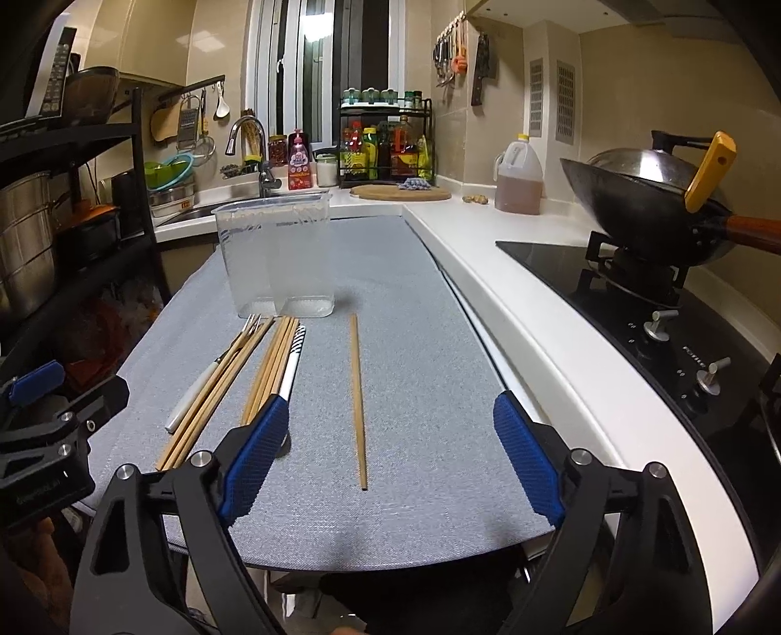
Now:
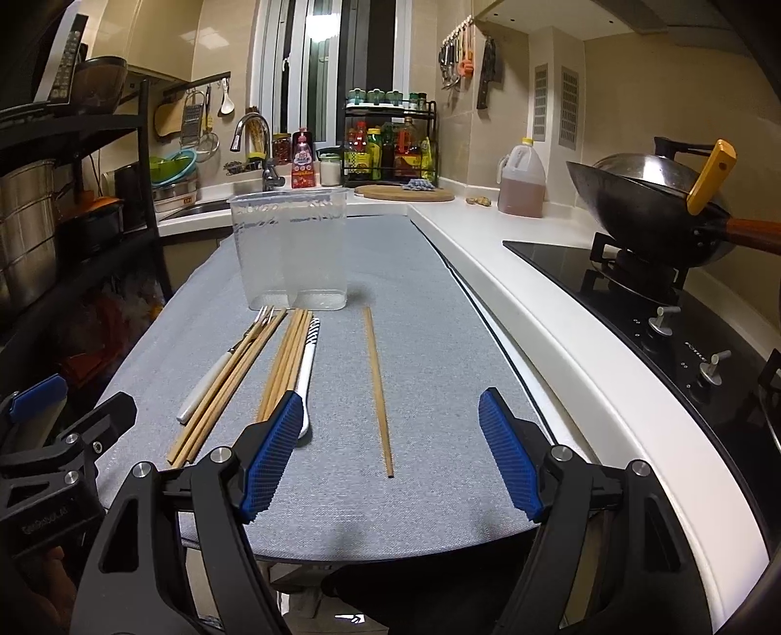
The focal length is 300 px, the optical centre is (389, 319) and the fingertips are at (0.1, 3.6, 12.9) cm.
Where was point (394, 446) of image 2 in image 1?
[369, 458]
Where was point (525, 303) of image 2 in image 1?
[513, 308]
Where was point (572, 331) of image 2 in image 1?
[561, 339]
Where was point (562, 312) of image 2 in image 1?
[551, 318]
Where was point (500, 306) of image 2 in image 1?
[487, 312]
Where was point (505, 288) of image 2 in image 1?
[493, 293]
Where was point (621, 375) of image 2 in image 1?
[609, 386]
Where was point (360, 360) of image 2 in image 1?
[343, 369]
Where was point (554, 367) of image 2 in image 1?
[539, 376]
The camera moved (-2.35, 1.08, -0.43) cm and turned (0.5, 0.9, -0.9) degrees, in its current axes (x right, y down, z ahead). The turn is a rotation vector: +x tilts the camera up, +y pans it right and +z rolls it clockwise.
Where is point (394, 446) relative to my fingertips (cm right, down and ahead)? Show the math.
Same point in image 1: (369, 458)
Lens distortion: small
Corrected for the turn = (369, 458) rotated by (-0.5, -0.9, 0.9) degrees = (362, 461)
Disparity in x = 362 − 394 = -32 px
Pixels from centre = 362 − 389 = -27 px
Depth = (focal length × move right − pixels from centre × move ahead) / disparity = (300 × (-2.35) − (-27) × (-0.43)) / (-32) = (-705 − 11.61) / (-32) = -716.61 / (-32) = 22.4 cm
Right of the camera ≈ 0.3 cm
Down from the camera ≈ 10.1 cm
Offset = (right, down, depth) − fingertips = (0.3, 10.1, 22.4) − (0.1, 3.6, 12.9) = (0.2, 6.5, 9.5) cm
Is that point where the fingertips would close? no
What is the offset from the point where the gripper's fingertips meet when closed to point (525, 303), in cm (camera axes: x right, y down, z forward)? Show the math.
Same point in image 1: (513, 308)
Lens distortion: too large to triangulate
Estimated depth ≈ 30.5 cm
Right of the camera ≈ 14.9 cm
Down from the camera ≈ -1.8 cm
Offset = (right, down, depth) − fingertips = (14.9, -1.8, 30.5) − (0.1, 3.6, 12.9) = (14.8, -5.4, 17.6) cm
Is that point where the fingertips would close? no
